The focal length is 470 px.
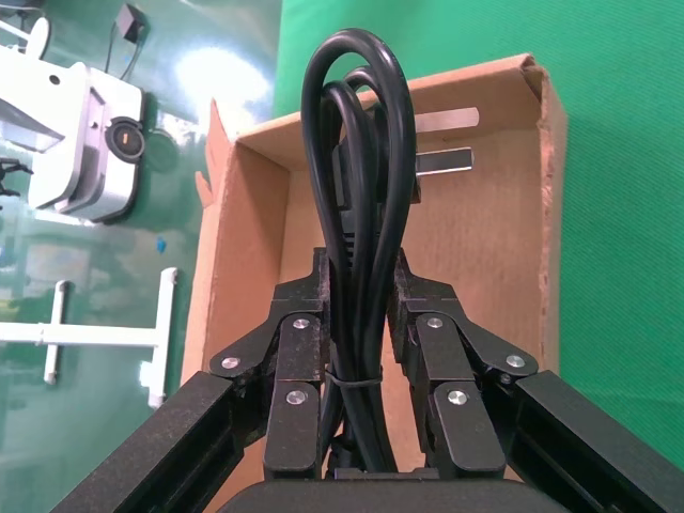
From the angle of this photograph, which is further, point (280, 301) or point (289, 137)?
point (289, 137)

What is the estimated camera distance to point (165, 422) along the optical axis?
3.56 inches

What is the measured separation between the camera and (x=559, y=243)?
203 mm

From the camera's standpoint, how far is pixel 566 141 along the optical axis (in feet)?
0.691

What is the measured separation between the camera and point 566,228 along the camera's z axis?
206 millimetres

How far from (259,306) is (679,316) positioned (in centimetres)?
21.2

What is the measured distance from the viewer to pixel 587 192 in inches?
7.98

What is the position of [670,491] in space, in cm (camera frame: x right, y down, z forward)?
(5.4, 3.8, 7.6)

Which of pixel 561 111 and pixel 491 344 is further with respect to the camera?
pixel 561 111

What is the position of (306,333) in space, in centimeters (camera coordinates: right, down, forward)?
(-0.9, 1.9, 11.6)

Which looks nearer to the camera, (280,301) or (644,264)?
(280,301)

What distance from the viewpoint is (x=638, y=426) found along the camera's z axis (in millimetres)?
181

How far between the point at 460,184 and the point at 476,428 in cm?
17.3

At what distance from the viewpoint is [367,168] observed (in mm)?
134

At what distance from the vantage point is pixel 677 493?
76mm

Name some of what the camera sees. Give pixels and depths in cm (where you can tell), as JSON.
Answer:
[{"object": "box floor", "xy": [496, 235], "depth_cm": 22.6}, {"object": "coil", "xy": [364, 139]}]

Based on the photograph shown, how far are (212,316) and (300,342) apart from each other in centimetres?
16.6

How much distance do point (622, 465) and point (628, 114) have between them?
0.165 metres
